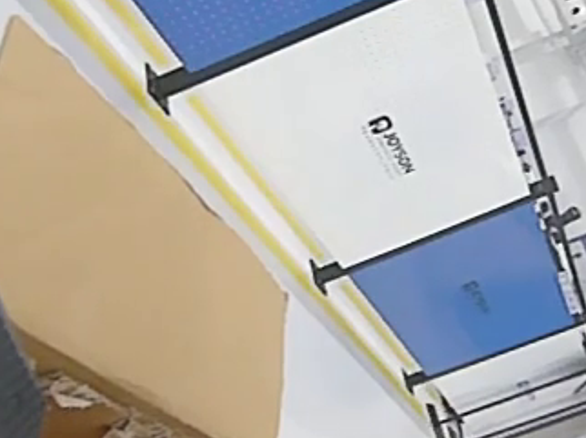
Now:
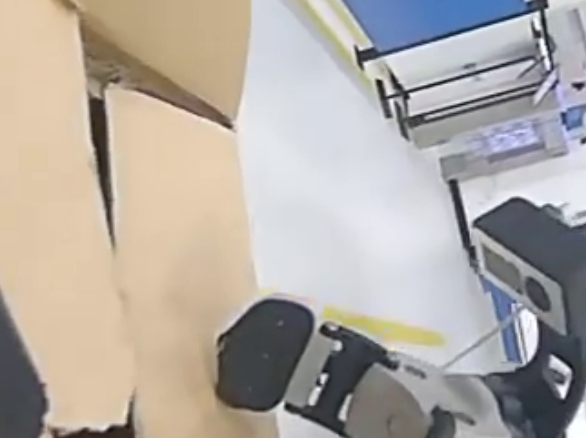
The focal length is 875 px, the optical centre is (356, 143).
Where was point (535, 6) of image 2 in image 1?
[583, 318]
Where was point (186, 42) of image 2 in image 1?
[222, 393]
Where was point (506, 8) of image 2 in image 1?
[553, 322]
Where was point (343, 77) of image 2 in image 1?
[392, 404]
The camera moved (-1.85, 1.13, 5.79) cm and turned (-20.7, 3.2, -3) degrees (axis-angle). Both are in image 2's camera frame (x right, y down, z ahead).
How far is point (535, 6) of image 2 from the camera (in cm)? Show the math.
Same point in image 1: (583, 318)
Lens distortion: small
Corrected for the turn = (583, 318) rotated by (20.7, -3.2, 3) degrees = (528, 8)
Shift in x = 528 - 535 = -7 px, too small to triangulate
Depth ≈ 462.5 cm
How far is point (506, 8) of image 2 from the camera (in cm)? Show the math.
Same point in image 1: (553, 322)
Lens distortion: small
Corrected for the turn = (553, 322) rotated by (20.7, -3.2, 3) degrees = (499, 11)
Shift in x = 499 - 506 = -7 px, too small to triangulate
Depth ≈ 458.0 cm
